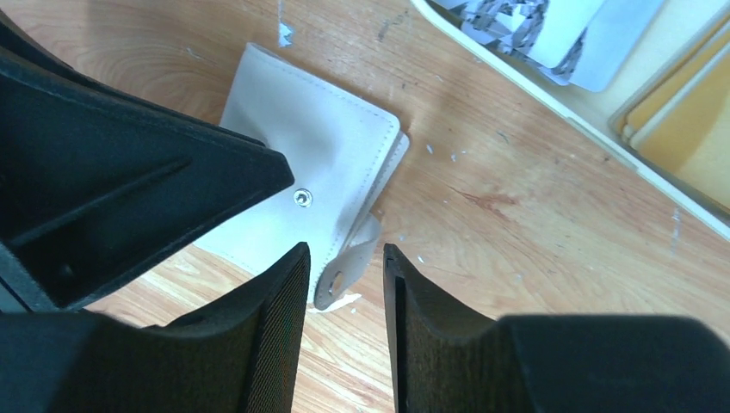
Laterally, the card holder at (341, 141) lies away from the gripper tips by 0.3cm to the left.
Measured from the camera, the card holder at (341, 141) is 15.7cm away.
